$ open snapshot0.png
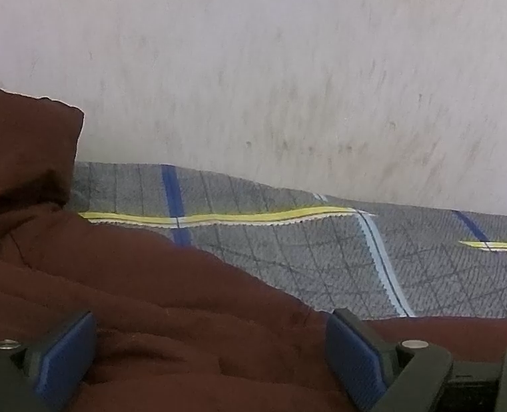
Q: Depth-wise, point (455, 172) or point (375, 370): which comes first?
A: point (375, 370)
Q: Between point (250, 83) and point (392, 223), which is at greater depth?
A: point (250, 83)
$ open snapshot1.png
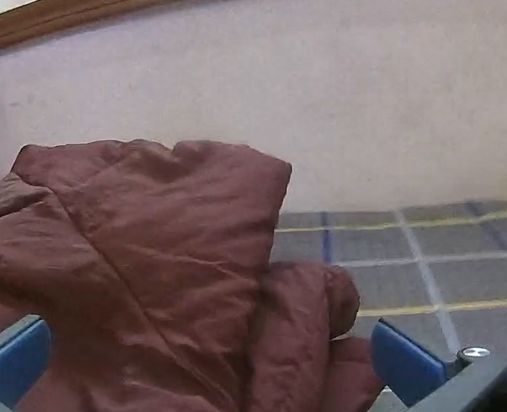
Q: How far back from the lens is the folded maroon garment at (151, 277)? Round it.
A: 9 inches
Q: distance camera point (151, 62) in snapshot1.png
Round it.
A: 28 inches
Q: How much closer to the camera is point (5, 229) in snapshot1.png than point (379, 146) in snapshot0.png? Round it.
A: 5 inches
